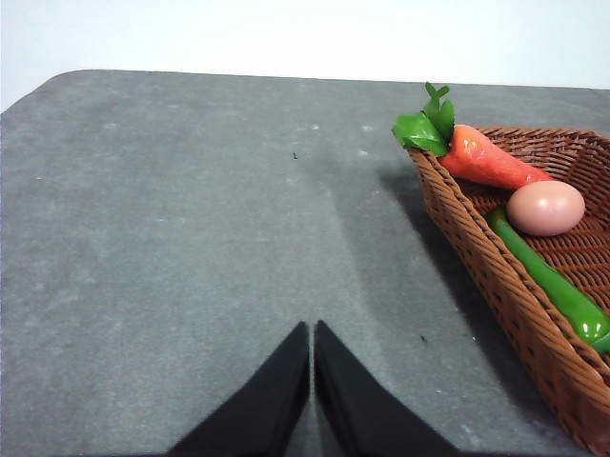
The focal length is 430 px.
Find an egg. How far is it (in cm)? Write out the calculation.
Pixel: (543, 208)
Edges: (545, 181), (545, 235)
Size in the image = 235 - 181 = 54 px
Real size ≈ 4.3 cm
Depth = focal length × real size / size in the image = 430 × 4.3 / 54 = 34.2 cm
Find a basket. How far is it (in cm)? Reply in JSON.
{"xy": [570, 375], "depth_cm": 18.0}
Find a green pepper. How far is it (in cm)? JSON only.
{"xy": [587, 318], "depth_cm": 23.3}
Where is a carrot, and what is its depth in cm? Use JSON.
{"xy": [464, 151], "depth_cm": 36.3}
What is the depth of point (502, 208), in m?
0.373
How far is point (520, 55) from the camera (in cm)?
71.7
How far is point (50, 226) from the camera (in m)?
0.352
